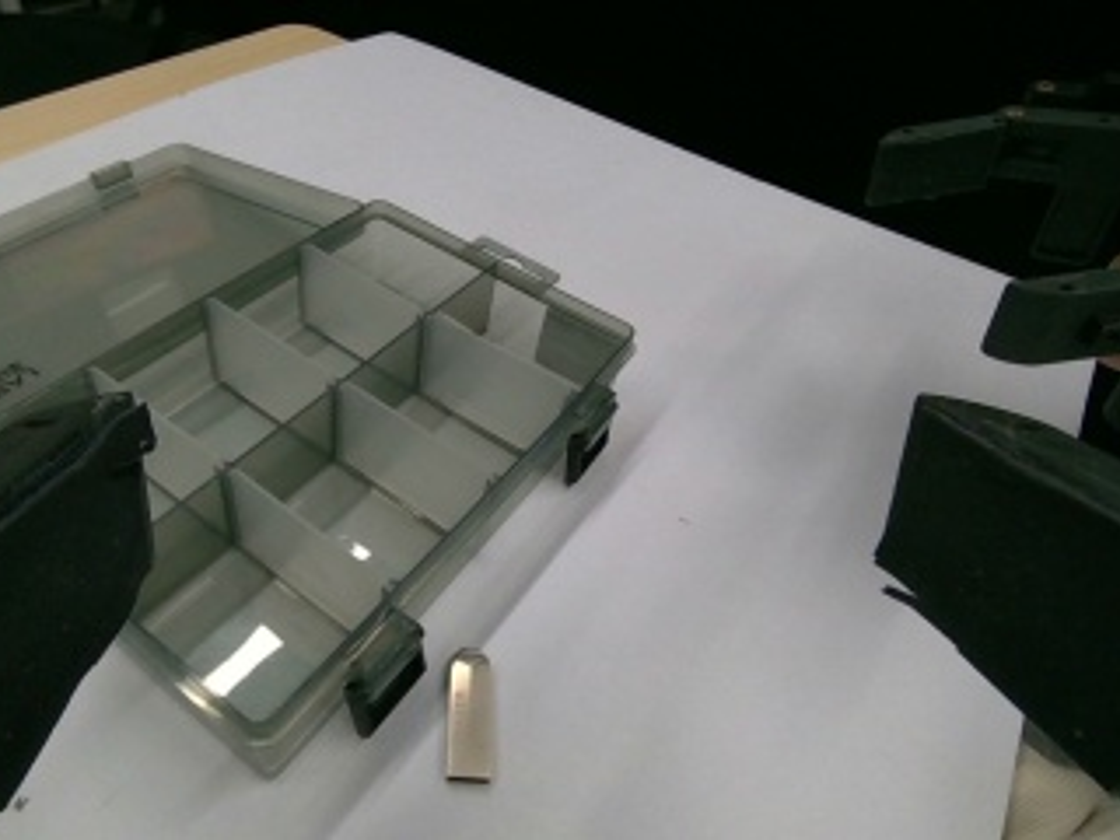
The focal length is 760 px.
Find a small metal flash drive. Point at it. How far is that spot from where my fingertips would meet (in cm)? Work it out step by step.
Where the fingertips would meet: pixel (537, 433), depth ≈ 11.2 cm
Small metal flash drive: pixel (470, 680), depth ≈ 22.6 cm
Forward = object depth - fingertip depth = 22.6 - 11.2 = 11.4 cm
Right of the fingertips ≈ -0.9 cm
Down from the fingertips ≈ 7.6 cm
Straight-line distance = √(forward² + right² + down²) = √(11.4² + (-0.9)² + 7.6²) = 13.7 cm
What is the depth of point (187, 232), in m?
0.358
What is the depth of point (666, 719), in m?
0.229
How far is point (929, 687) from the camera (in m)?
0.246
